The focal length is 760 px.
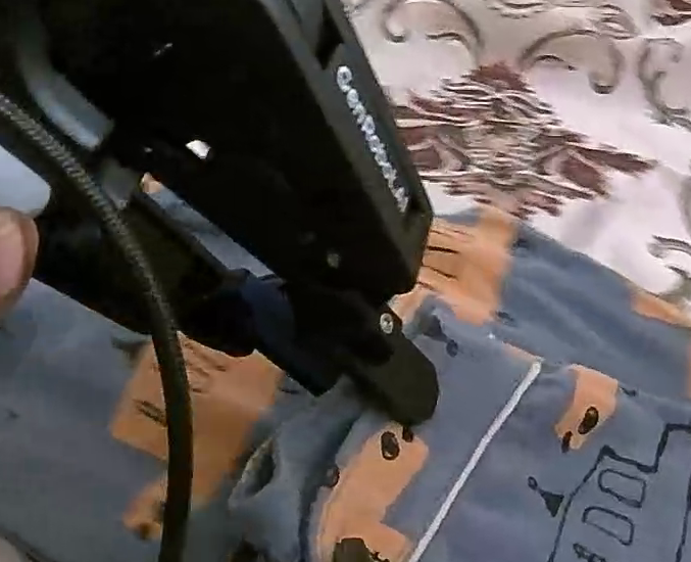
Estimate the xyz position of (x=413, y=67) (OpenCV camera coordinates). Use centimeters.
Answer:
(4.5, -13.9, 48.5)

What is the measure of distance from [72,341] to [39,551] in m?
0.08

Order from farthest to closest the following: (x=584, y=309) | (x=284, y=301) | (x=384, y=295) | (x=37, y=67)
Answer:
1. (x=584, y=309)
2. (x=284, y=301)
3. (x=384, y=295)
4. (x=37, y=67)

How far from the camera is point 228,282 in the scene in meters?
0.18

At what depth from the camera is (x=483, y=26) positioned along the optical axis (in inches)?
19.32

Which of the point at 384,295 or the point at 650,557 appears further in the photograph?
the point at 650,557

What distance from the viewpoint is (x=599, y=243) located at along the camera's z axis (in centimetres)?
33.8

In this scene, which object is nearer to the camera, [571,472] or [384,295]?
[384,295]

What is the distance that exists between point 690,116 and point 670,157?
0.09 metres

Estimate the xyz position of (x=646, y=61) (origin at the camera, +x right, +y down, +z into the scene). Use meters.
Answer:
(0.206, -0.154, 0.482)

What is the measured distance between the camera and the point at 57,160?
120mm

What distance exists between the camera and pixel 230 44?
0.354ft

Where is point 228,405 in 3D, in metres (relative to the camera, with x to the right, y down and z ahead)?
(-0.035, 0.036, 0.222)

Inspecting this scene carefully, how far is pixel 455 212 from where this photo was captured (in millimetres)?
338

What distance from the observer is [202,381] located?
0.23 m

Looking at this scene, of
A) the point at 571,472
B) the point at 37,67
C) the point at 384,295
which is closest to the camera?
the point at 37,67

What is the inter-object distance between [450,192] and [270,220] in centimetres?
21.7

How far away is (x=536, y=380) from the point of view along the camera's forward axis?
0.22 meters

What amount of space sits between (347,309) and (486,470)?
0.07m

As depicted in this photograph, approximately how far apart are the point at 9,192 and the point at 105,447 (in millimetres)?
102

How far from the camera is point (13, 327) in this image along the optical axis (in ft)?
0.76

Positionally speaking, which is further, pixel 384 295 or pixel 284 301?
pixel 284 301

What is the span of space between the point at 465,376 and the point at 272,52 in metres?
0.13
